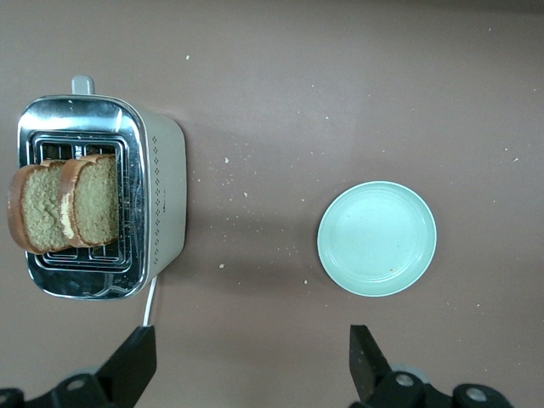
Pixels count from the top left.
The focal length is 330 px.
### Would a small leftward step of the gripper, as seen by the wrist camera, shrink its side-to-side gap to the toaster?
yes

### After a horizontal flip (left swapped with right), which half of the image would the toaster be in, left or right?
right

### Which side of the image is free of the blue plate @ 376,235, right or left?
left

